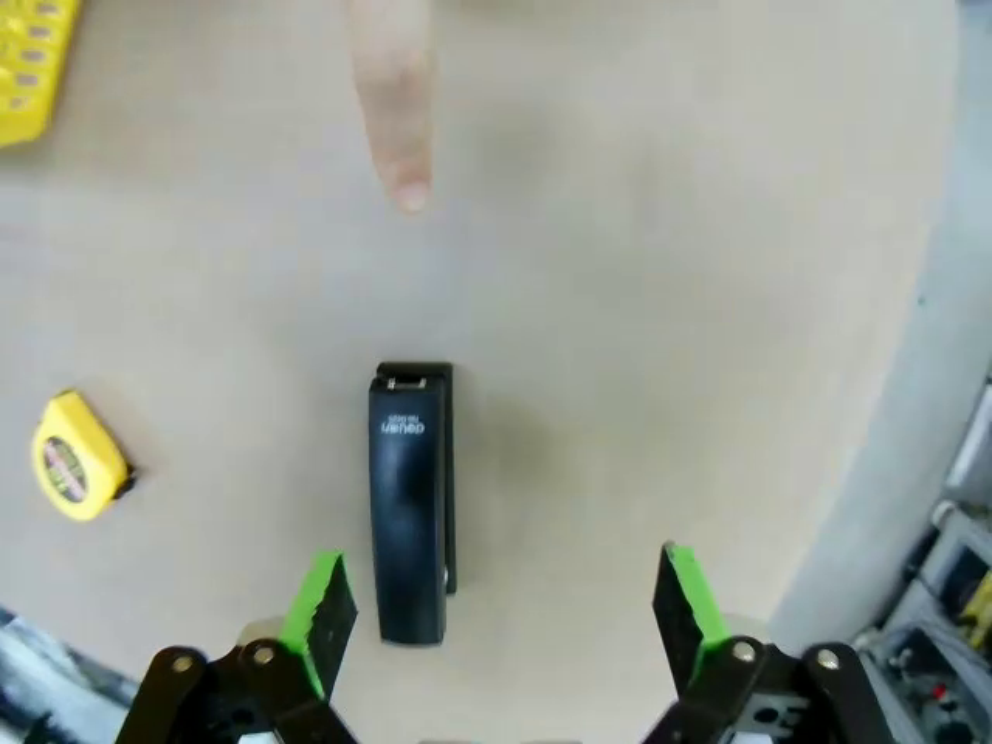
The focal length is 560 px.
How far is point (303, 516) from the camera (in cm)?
26.5
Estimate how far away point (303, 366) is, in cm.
24.3
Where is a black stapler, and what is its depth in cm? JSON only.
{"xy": [411, 504], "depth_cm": 21.3}
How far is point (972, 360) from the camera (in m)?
1.163
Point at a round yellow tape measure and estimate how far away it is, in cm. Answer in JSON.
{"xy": [78, 454], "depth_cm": 23.1}
